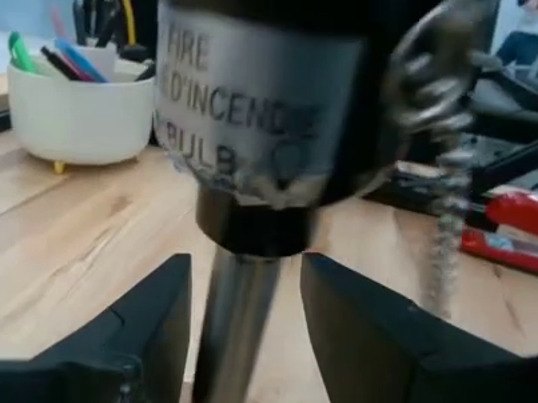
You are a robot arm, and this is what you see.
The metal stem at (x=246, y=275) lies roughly 0.7 inches from the fingertips.
